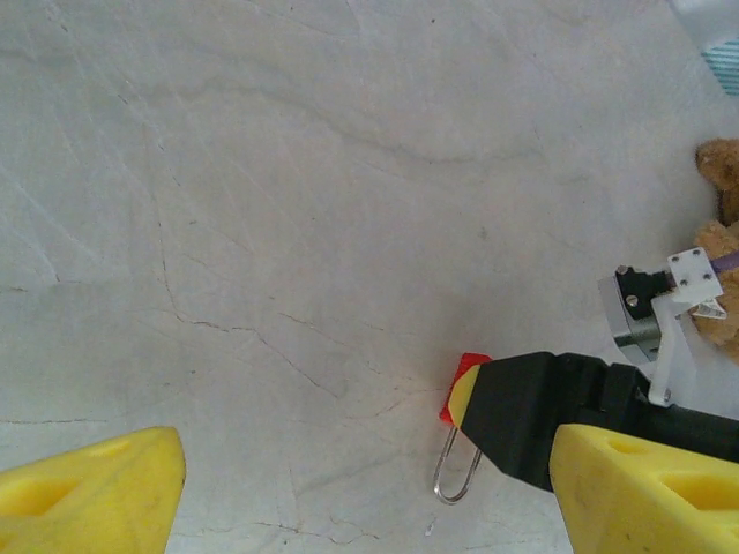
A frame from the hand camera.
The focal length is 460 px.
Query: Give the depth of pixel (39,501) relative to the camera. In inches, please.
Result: 2.8 inches
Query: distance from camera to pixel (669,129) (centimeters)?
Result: 45.9 centimeters
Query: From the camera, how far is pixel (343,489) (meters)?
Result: 0.239 meters
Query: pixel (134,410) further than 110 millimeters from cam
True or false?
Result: True
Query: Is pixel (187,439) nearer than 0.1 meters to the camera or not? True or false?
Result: False
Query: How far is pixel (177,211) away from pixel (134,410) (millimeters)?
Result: 87 millimeters
